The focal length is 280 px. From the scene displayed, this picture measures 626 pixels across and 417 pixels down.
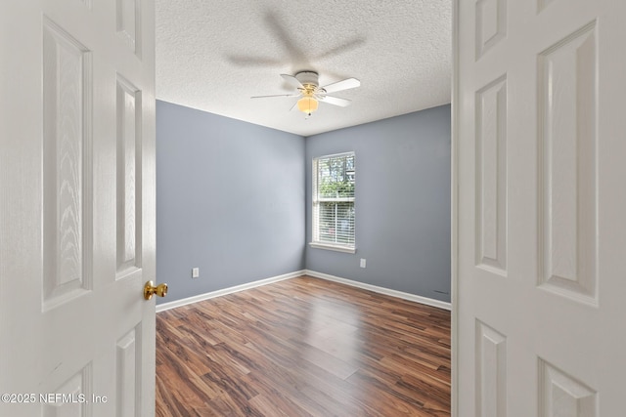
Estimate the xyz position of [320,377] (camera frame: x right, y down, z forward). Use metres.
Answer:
(0.05, 1.23, 2.03)

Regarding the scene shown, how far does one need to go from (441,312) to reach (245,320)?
2.26 m

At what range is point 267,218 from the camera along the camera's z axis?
4.45 meters

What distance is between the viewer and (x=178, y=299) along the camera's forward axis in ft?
11.3

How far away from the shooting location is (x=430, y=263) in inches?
140

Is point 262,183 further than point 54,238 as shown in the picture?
Yes

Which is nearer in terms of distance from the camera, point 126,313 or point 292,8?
point 126,313

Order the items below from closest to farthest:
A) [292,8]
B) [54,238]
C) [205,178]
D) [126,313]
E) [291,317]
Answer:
[54,238], [126,313], [292,8], [291,317], [205,178]

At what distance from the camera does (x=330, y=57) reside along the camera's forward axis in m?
2.34

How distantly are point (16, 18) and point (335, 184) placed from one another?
4278 millimetres

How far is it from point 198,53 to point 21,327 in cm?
233

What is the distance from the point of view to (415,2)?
5.63 ft

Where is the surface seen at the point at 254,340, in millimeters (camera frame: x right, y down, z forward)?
(-539, 1223, 2582)

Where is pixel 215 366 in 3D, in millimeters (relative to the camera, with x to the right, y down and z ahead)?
(-752, 1225, 2154)

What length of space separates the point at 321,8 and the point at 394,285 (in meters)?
3.35

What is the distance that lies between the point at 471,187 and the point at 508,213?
0.62 ft

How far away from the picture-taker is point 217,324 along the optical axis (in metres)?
2.93

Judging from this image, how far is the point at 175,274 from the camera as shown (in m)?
3.42

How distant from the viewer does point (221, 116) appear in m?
3.86

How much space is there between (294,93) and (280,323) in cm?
250

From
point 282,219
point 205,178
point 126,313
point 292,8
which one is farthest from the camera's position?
point 282,219

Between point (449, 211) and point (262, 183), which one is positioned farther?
point (262, 183)

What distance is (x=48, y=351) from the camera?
0.54m
